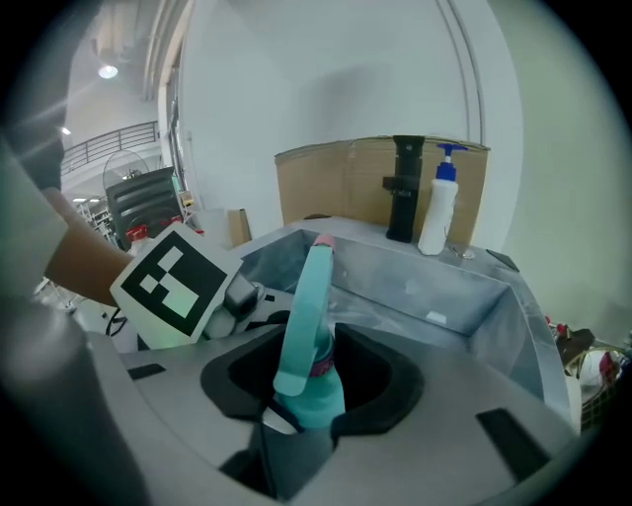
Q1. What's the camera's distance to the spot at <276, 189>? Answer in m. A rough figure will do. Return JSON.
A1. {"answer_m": 0.57}

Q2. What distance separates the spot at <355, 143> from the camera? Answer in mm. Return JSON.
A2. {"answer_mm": 317}

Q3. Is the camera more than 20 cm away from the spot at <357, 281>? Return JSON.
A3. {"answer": true}

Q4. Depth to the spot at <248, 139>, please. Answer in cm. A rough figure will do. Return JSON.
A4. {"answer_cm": 56}

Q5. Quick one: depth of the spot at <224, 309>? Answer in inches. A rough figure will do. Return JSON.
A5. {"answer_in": 4}

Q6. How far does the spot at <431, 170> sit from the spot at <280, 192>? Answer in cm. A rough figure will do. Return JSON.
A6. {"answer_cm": 49}

